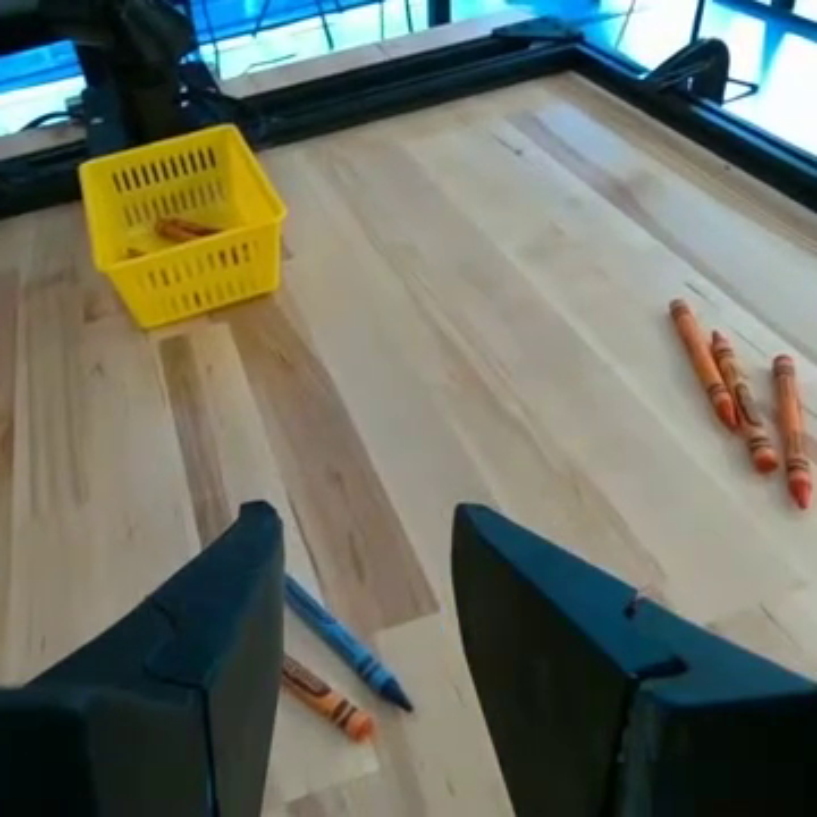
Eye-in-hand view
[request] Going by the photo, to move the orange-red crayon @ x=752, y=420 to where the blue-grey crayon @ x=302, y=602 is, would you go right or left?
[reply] left
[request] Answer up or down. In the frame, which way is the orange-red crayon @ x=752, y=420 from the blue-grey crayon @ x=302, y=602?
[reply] up
